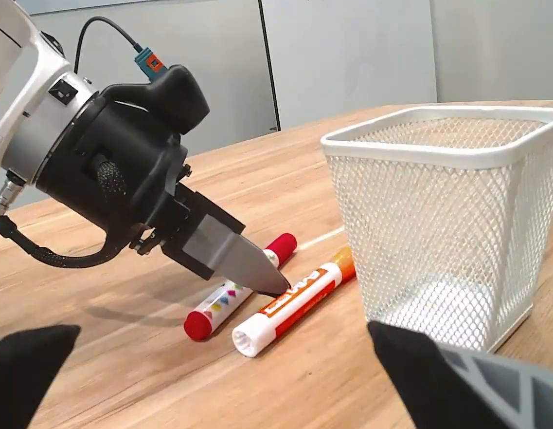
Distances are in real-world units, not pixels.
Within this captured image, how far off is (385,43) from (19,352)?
110.00 inches

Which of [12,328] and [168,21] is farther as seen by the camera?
[168,21]

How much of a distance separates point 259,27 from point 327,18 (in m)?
0.340

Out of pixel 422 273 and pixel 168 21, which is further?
pixel 168 21

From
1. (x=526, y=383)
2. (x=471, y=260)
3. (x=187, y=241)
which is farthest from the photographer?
(x=187, y=241)

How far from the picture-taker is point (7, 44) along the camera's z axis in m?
0.247

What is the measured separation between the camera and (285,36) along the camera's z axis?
2.222m

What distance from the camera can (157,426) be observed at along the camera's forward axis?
0.710 ft

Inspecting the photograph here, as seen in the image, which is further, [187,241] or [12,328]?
[12,328]

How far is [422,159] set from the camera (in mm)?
193

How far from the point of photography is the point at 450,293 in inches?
8.54

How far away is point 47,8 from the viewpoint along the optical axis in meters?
1.744

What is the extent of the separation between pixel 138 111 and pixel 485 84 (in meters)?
2.939

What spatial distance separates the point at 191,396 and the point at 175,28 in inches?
83.67

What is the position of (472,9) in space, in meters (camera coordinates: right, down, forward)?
(1.162, -1.194, 2.725)

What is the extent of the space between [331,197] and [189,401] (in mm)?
322

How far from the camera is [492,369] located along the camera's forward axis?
3.40 inches

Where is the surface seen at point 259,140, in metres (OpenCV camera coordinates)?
(-0.030, -0.146, 0.925)

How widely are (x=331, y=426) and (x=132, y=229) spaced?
14.9 cm

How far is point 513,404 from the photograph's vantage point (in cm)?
7.8

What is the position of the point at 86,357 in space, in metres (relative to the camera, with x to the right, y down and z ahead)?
(-0.115, 0.089, 0.278)

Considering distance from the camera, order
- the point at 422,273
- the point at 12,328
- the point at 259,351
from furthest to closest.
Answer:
the point at 12,328 > the point at 259,351 > the point at 422,273

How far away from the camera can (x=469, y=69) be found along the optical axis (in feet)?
9.374
